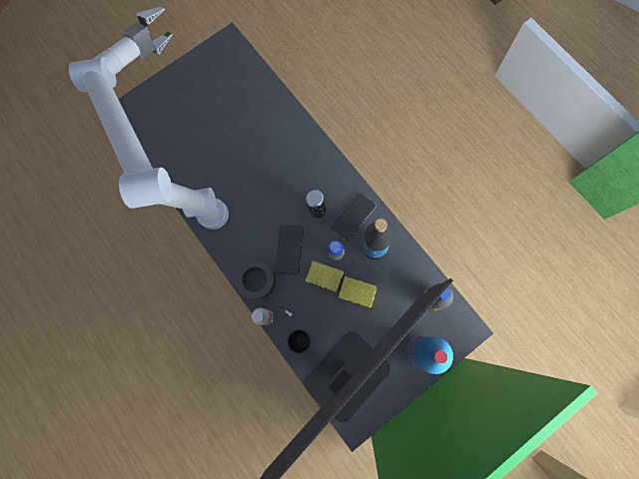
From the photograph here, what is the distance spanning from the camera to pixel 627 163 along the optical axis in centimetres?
176.6

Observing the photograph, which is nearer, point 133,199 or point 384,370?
point 133,199

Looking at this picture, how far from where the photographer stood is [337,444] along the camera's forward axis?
2002 millimetres

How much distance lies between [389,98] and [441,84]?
0.297 meters

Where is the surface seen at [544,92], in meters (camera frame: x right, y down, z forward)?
(1.113, -0.728, 2.088)

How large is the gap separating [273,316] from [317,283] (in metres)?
0.166

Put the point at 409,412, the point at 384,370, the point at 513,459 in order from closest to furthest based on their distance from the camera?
the point at 513,459
the point at 384,370
the point at 409,412

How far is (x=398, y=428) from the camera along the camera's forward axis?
174.0 cm

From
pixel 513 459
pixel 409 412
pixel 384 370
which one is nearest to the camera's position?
pixel 513 459

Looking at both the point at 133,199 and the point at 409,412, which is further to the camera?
the point at 409,412

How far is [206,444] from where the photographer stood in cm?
204.9

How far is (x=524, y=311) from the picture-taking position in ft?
6.757

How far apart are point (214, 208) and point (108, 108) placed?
14.76 inches

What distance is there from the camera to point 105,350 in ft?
7.149

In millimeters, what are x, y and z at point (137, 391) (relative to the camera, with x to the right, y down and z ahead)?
(-869, 728, 2125)

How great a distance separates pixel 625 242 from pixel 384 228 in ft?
5.621

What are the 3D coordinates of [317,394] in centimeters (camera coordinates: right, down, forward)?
(-0.6, 45.3, 126.8)

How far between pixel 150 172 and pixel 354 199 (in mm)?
663

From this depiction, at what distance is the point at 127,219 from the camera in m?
2.317

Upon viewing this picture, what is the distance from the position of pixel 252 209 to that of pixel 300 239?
0.623 ft

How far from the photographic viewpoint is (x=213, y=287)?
2.204 m

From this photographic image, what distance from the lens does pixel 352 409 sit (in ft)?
4.104

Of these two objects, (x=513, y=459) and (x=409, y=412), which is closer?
(x=513, y=459)
